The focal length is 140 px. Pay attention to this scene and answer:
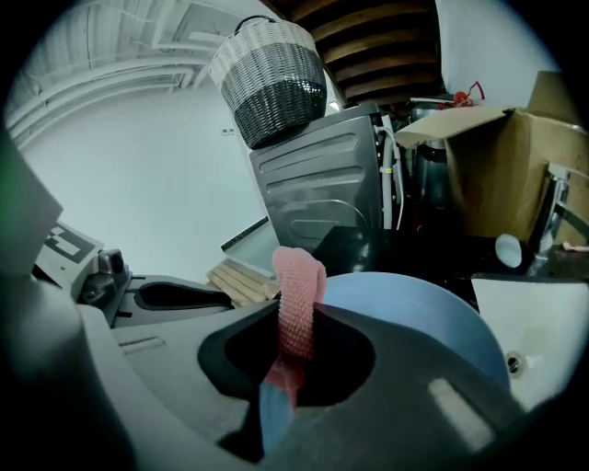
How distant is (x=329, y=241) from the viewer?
12.26 inches

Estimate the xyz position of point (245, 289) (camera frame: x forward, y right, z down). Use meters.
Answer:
(1.189, -0.425, 0.508)

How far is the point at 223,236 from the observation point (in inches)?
69.69

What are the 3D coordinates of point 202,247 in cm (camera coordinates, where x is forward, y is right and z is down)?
(156.5, -110.7, 17.9)

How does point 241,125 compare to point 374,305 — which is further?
point 241,125

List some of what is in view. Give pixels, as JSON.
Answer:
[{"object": "cloth", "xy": [297, 293]}, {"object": "plate", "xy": [413, 313]}]

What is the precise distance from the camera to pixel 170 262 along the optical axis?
1275 mm

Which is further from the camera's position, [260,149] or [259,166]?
[259,166]

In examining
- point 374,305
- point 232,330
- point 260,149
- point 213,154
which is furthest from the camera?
point 213,154

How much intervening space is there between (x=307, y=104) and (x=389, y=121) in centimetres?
98.2

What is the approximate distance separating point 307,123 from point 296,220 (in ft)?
1.222

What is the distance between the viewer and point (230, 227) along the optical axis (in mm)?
1840

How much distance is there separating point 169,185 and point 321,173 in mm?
1651

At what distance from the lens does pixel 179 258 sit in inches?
53.42

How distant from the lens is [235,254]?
5.648 feet

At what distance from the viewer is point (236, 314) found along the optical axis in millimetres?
77

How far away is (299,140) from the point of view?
0.410 metres

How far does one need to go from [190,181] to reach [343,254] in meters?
1.812
